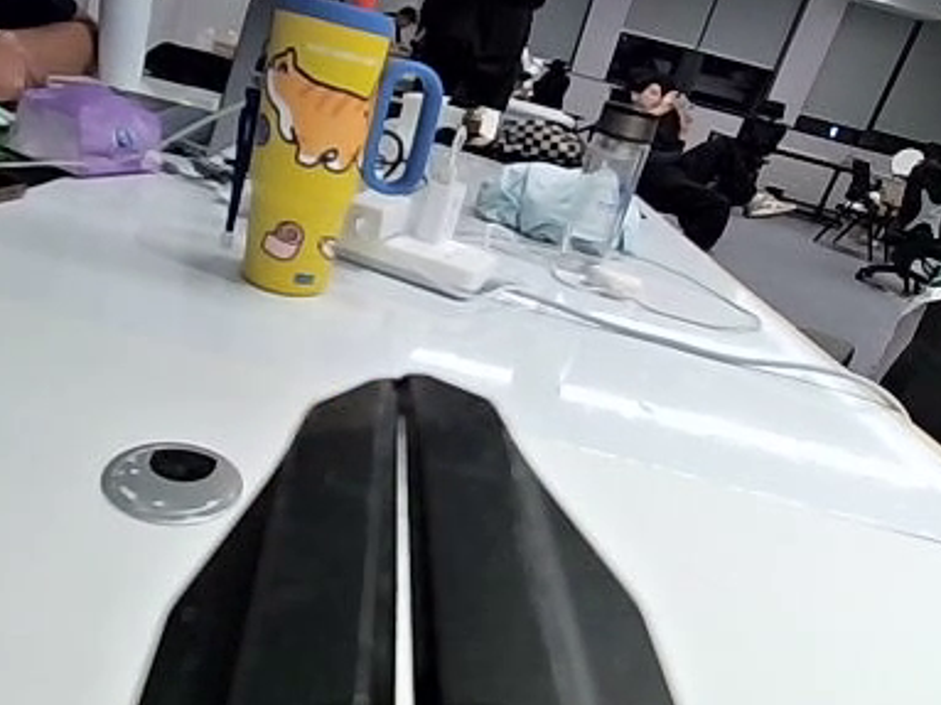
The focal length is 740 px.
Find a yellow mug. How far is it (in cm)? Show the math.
Pixel: (327, 79)
Edges: (318, 292), (365, 11)
Apparent size = sqrt((365 - 318)**2 + (292 - 11)**2) = 285 px
Physical size ~ 19.8 cm
Distance from the camera = focal length * physical size / apparent size = 740 * 19.8 / 285 = 51.4 cm
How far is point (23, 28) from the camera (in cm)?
116.4
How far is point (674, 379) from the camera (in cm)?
59.2
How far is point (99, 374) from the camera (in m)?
0.387
